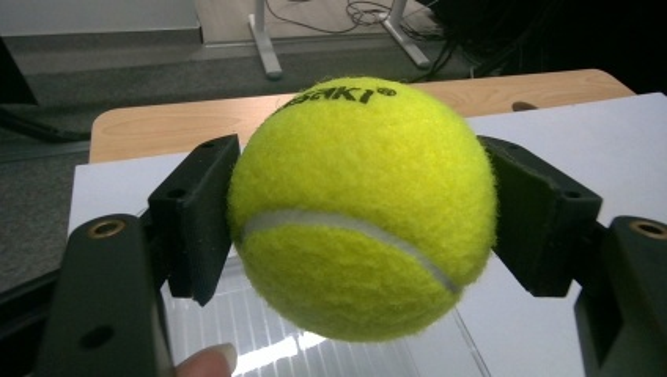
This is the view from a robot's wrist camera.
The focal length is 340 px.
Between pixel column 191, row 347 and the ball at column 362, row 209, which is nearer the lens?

The ball at column 362, row 209.

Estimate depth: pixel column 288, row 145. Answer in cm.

Approx. 7.8 centimetres.

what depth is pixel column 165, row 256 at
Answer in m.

Approx. 0.080 metres.

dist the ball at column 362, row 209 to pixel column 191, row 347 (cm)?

Approx. 19.8 centimetres.

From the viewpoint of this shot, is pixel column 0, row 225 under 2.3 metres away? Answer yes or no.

Yes.

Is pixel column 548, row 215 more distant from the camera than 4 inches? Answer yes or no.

No.

